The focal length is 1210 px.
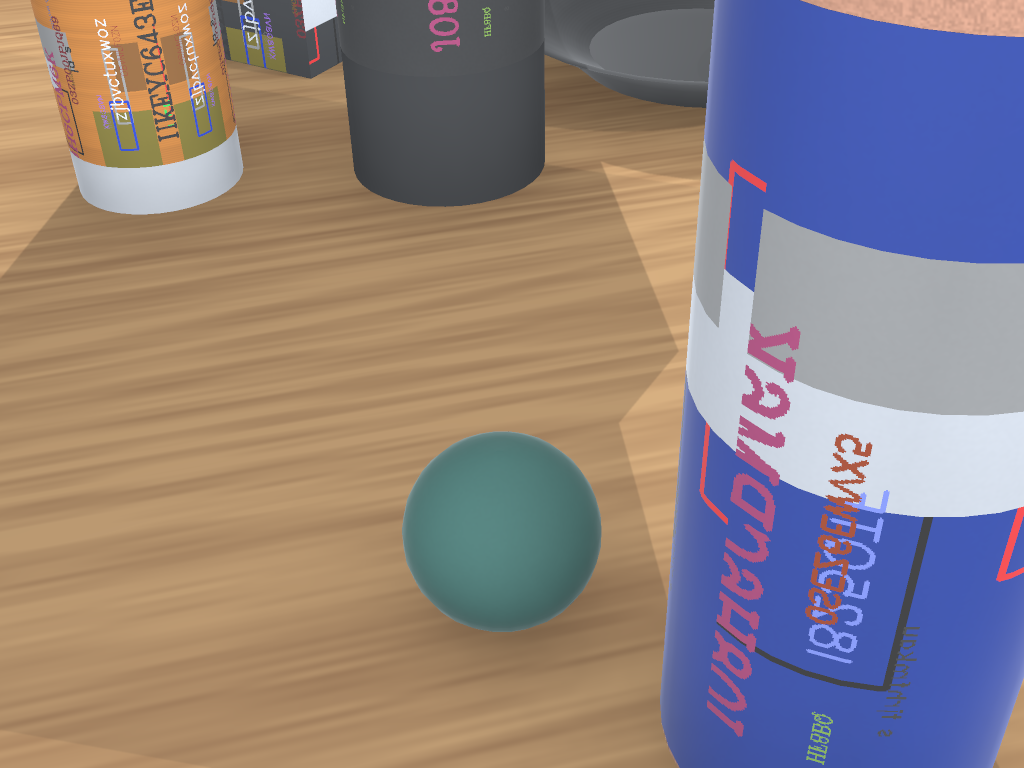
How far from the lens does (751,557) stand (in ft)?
0.50

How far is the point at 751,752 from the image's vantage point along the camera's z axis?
17.2cm

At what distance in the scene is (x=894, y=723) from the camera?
159mm

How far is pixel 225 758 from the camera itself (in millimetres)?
200

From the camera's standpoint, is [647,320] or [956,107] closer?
[956,107]

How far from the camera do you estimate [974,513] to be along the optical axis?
0.14 meters

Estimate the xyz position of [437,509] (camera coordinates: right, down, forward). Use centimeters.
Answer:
(-1.3, 2.1, 20.4)

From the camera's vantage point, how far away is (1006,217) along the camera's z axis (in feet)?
0.38

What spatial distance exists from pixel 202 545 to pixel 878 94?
0.17m

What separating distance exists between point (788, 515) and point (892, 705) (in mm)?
33

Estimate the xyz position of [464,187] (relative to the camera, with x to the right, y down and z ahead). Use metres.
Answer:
(-0.014, -0.057, 0.352)

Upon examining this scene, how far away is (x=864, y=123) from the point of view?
4.48 inches

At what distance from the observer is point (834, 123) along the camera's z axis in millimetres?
116

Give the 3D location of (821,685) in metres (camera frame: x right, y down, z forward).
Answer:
(0.040, 0.039, 0.157)

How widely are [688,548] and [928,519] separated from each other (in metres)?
0.04

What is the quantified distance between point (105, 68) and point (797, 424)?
0.26 meters

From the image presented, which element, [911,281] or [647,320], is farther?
[647,320]

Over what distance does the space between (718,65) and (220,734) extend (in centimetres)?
13.9

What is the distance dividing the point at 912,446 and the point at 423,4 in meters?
0.23

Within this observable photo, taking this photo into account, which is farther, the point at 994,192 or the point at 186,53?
the point at 186,53

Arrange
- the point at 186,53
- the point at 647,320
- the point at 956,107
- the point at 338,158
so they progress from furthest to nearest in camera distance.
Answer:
the point at 338,158
the point at 186,53
the point at 647,320
the point at 956,107

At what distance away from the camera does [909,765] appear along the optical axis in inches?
6.47

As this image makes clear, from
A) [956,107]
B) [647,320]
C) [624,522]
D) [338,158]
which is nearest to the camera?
[956,107]
